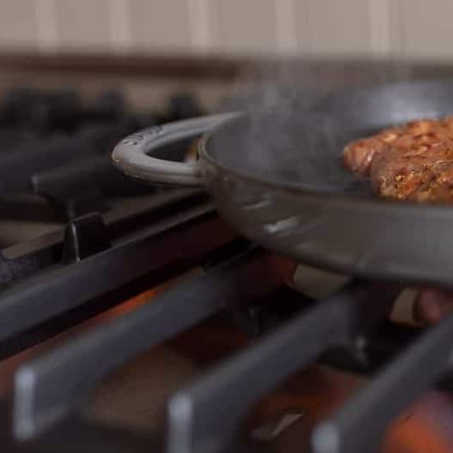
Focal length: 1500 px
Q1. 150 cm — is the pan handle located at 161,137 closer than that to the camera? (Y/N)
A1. Y

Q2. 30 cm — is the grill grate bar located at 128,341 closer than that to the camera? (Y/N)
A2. N

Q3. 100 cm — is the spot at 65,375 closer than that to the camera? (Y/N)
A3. Y

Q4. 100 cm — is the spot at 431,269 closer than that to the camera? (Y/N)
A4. Y

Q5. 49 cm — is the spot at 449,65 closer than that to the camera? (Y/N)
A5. N

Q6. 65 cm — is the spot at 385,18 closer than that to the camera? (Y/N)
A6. N

